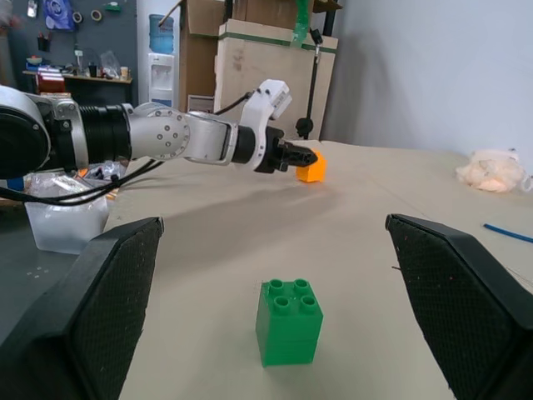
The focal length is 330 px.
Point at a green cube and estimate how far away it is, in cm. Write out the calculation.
Location: (288, 322)
Edges: (289, 281), (289, 364)
Apparent span = 364 - 281 = 83 px
Physical span: about 4.9 cm
Distance from the camera = focal length * physical span / apparent span = 330 * 4.9 / 83 = 19.5 cm
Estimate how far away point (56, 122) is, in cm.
28.2
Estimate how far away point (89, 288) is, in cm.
6.1
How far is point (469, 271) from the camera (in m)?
0.067
